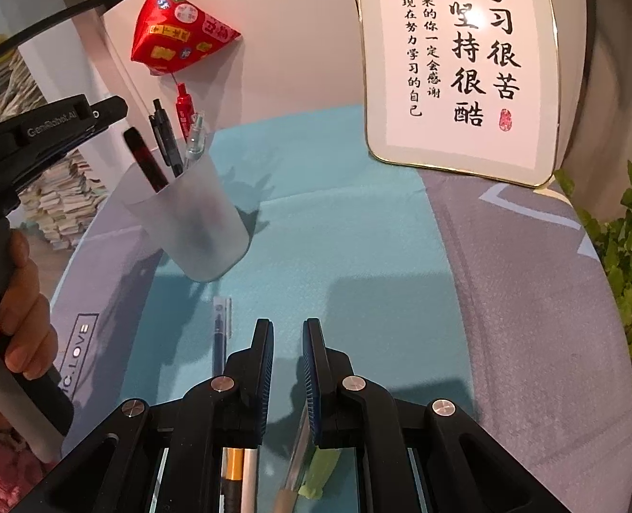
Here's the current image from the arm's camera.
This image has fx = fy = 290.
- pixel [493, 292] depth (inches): 7.0
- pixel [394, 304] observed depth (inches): 7.4
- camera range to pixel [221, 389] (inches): 2.9
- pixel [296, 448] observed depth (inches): 5.6
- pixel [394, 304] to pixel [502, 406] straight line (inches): 3.9
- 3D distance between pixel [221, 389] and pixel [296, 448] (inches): 3.9
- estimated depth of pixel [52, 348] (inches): 3.8
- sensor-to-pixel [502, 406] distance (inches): 5.2
